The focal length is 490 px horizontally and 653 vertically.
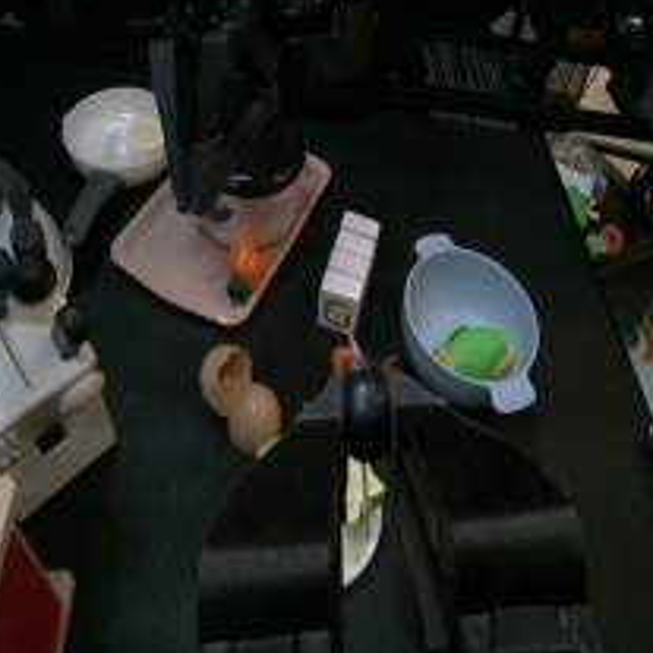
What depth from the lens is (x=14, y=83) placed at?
61.5 cm

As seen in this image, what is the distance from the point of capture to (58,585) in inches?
12.74

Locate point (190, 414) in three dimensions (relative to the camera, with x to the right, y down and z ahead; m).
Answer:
(-0.111, 0.054, 0.408)

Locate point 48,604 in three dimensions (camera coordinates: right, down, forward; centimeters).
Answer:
(-16.3, 12.3, 29.4)

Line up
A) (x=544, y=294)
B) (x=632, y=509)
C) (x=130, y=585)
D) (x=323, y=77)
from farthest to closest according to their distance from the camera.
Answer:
(x=323, y=77), (x=544, y=294), (x=632, y=509), (x=130, y=585)

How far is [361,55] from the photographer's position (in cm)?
65.4

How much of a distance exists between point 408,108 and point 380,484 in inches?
18.05

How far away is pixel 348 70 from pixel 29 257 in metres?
0.49

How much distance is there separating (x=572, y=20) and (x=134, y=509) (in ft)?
2.88

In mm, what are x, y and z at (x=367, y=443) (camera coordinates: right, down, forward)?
(10, 21, 120)

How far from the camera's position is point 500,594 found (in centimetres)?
7.1

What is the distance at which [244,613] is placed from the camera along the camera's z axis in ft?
0.23

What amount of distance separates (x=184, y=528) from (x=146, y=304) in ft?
0.57

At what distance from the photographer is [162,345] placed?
440mm

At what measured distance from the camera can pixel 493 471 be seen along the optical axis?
84 mm

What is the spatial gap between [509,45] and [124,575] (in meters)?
0.80

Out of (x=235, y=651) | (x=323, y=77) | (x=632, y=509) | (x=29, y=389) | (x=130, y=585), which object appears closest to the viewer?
(x=235, y=651)

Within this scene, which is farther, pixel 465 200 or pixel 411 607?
pixel 465 200

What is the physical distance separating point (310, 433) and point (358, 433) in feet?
0.05

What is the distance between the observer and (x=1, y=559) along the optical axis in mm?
239

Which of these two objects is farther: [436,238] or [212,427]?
[436,238]

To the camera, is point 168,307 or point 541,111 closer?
point 168,307

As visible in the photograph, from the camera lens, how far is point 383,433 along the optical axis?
120mm
